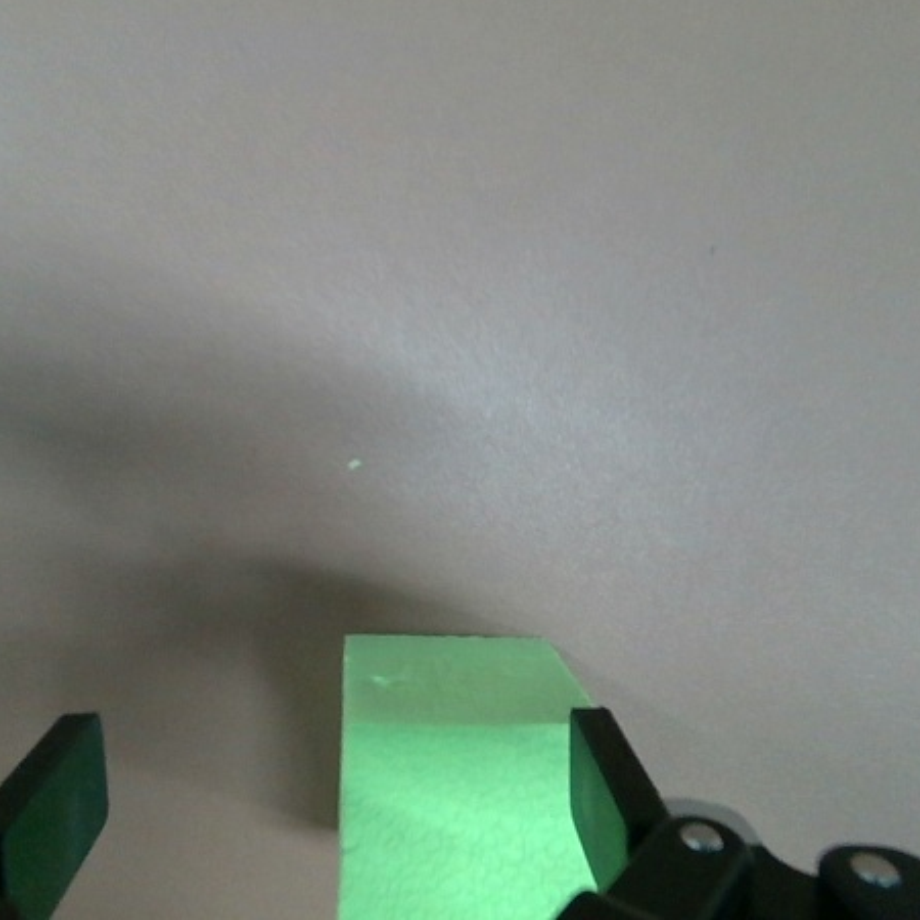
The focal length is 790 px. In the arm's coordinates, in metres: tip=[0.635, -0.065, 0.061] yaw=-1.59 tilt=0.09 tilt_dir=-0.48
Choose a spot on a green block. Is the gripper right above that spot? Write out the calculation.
Green block: pixel (456, 816)
Spot straight below the gripper: (342, 645)
Gap right in the picture ≈ 0.026 m
Gap up in the picture ≈ -0.027 m
Picture right, in the arm's axes = (cos(yaw), sin(yaw)) = (cos(-1.59), sin(-1.59)) = (-0.019, -1.000)
Picture up, in the arm's axes = (-sin(yaw), cos(yaw)) = (1.000, -0.019)
Move = gap right × picture right + gap up × picture up = 0.026 × (-0.019, -1.000) + (-0.027) × (1.000, -0.019) = (-0.027, -0.025) m
Goal = tip + move = (0.635, -0.065) + (-0.027, -0.025) = (0.608, -0.090) m
Distance to move = √((-0.027)² + (-0.025)²) = 0.037 m
Lined up (within 0.02 m)? 0.037 ≥ 0.02, so no
